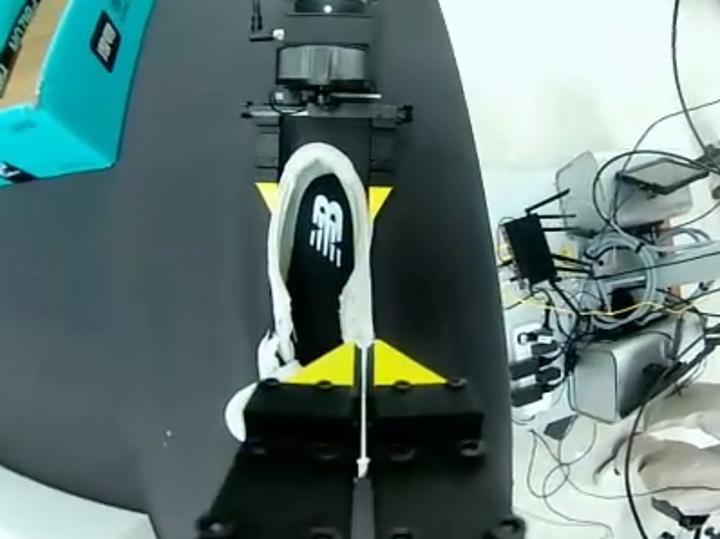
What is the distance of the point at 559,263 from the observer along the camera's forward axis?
1.043 meters

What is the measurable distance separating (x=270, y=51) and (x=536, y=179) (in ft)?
3.202

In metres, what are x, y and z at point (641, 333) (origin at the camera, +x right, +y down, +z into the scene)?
(0.789, 0.217, 0.858)

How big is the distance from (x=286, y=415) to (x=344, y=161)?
21.1 centimetres

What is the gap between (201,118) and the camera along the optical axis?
37.1 centimetres

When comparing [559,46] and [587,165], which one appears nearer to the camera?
[587,165]

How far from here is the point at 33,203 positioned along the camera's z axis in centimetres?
34.7

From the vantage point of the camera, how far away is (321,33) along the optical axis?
25.3 centimetres

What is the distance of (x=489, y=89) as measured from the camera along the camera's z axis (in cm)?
123.9

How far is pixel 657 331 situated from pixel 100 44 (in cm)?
133.0

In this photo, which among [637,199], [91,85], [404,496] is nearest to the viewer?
[404,496]

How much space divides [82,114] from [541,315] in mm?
1137

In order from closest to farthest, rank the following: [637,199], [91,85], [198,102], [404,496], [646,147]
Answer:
1. [404,496]
2. [91,85]
3. [198,102]
4. [637,199]
5. [646,147]

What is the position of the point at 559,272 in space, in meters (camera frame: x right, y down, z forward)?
(0.598, 0.026, 1.038)

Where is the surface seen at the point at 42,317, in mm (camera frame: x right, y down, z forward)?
(-374, 76, 335)

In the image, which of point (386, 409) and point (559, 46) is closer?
point (386, 409)

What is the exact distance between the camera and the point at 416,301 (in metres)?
0.366

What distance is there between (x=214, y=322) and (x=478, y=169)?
1.031ft

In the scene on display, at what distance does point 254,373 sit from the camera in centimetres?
34.9

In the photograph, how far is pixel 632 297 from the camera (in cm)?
92.7

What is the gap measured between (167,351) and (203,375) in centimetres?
4.4

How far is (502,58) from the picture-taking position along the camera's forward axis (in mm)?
1263
